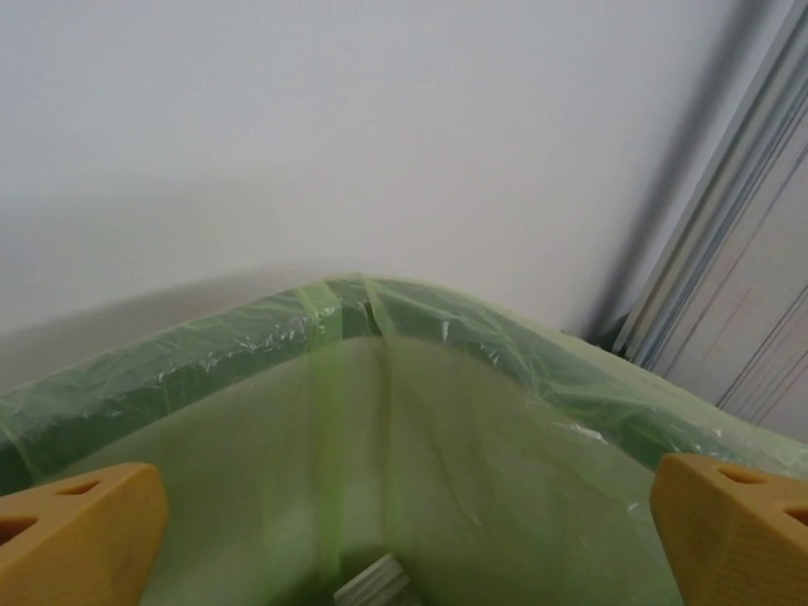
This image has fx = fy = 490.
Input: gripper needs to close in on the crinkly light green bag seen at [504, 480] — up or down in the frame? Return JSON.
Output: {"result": "down"}
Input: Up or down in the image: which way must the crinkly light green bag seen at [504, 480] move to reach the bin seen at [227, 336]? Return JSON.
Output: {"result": "up"}
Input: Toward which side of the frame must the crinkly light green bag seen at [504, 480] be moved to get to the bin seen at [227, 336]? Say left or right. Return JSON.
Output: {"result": "left"}
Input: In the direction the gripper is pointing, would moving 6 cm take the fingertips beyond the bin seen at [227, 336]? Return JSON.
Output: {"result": false}
